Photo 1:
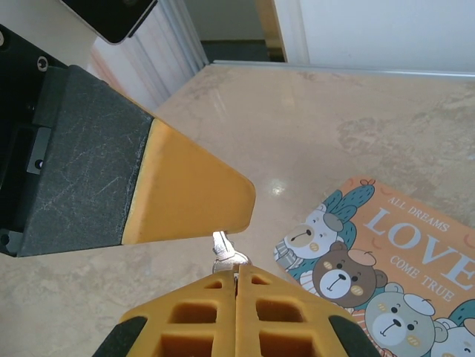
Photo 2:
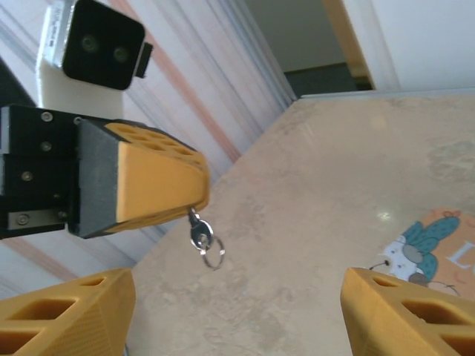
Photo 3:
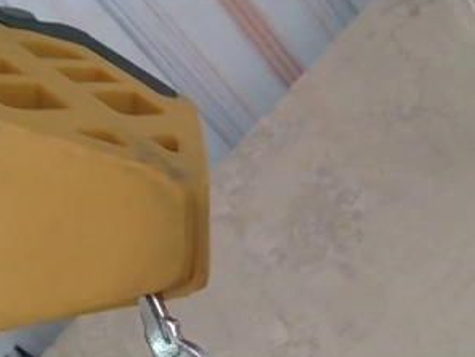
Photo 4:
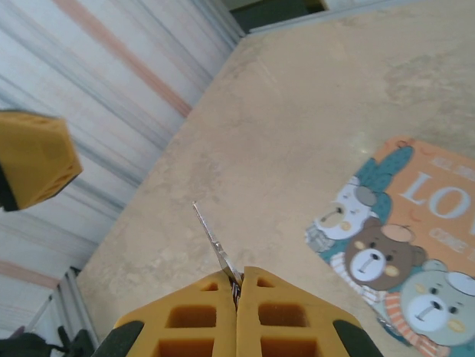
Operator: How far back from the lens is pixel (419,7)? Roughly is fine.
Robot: approx. 44 cm
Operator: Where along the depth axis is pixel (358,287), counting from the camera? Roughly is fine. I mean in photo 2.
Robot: approx. 8 cm
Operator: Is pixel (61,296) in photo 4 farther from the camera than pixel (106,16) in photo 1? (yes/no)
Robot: yes
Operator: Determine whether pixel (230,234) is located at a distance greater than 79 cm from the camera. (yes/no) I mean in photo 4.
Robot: no
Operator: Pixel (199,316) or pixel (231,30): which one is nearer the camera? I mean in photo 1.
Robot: pixel (199,316)
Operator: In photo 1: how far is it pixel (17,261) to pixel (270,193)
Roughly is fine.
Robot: approx. 46 cm
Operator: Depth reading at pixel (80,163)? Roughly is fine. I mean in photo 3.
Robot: approx. 8 cm
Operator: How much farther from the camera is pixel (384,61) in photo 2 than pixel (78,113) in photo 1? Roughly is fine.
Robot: 60 cm
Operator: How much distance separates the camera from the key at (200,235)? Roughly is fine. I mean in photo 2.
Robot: approx. 13 cm
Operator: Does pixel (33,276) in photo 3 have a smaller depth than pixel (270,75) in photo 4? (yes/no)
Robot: yes
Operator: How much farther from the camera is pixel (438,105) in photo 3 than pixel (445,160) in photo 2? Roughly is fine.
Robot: 12 cm
